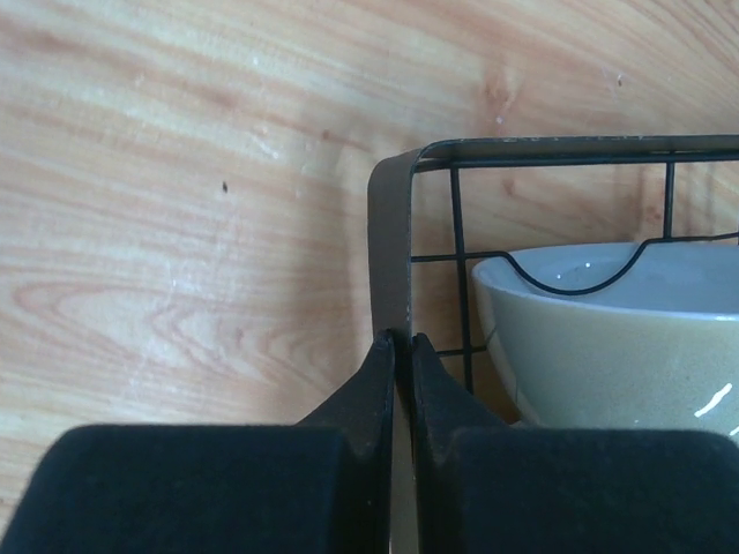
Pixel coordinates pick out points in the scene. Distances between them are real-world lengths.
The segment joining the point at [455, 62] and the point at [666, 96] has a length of 100mm.
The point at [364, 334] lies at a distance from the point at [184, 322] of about 67mm.
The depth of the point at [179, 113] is 180mm.
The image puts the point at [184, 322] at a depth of 188mm.
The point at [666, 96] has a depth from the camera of 211mm.
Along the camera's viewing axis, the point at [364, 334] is 200mm out.
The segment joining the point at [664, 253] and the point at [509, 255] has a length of 62mm.
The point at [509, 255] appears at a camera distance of 197mm.
